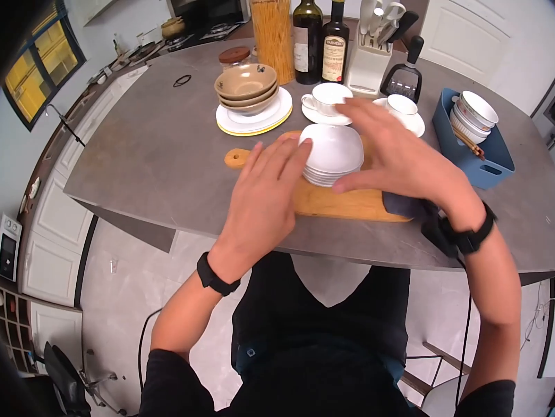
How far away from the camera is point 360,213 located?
33.5cm

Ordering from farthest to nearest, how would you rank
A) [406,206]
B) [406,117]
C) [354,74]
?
1. [354,74]
2. [406,117]
3. [406,206]

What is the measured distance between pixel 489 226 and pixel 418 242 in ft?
0.54

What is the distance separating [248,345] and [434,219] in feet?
1.53

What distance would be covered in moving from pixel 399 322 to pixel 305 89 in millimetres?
697

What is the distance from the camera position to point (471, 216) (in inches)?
6.23

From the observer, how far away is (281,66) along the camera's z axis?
19.11 inches

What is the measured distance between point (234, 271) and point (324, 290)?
105.0 centimetres

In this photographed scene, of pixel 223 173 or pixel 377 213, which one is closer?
pixel 377 213

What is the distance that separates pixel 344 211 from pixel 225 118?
336 mm

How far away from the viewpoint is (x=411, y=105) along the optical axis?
14.73 inches

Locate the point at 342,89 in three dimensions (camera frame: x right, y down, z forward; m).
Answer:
(0.137, -0.267, 0.408)

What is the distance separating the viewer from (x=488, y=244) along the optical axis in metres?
0.15

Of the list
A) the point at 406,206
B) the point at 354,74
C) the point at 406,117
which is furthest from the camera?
the point at 354,74

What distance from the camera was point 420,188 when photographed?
7.32 inches

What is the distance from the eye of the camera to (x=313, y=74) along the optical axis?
0.49m

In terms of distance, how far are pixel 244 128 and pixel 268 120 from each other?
0.177ft

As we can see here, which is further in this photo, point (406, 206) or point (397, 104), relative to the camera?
point (397, 104)

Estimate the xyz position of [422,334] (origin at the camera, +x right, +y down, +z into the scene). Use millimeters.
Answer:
(860, 782, 914)

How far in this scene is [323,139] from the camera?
0.32m

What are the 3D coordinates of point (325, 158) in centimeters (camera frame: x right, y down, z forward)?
(7.4, -7.9, 32.2)

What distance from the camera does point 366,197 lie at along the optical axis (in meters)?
0.34
